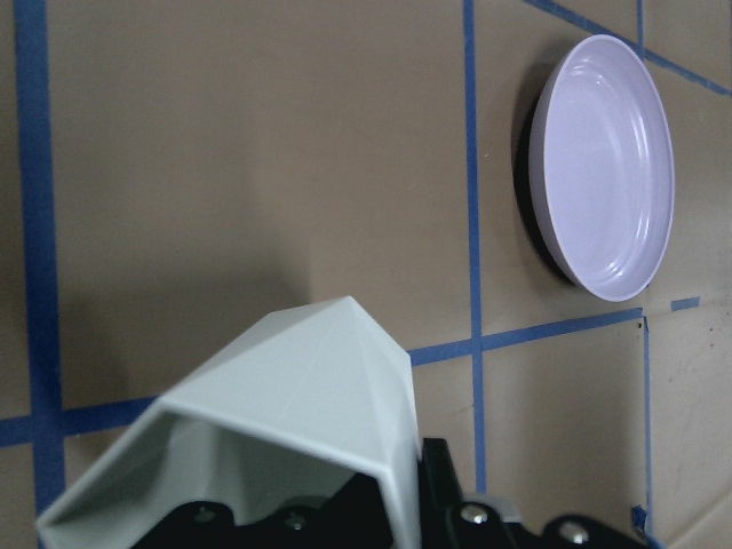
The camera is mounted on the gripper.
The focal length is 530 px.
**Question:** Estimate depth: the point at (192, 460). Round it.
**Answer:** Maybe 17 cm.

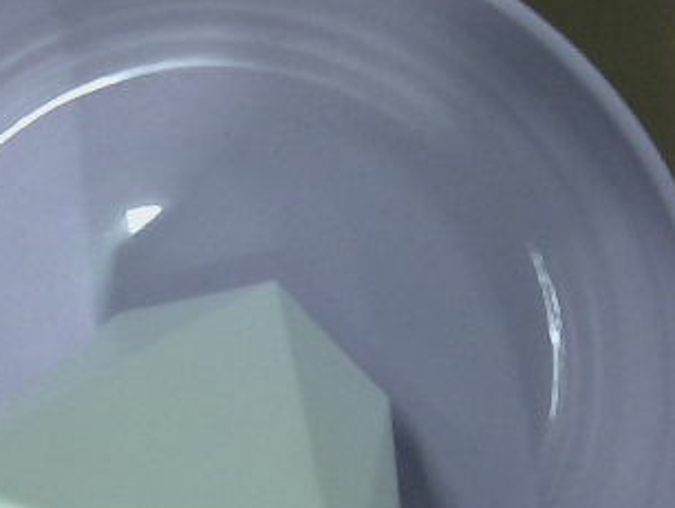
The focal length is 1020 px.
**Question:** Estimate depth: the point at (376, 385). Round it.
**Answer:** Maybe 22 cm.

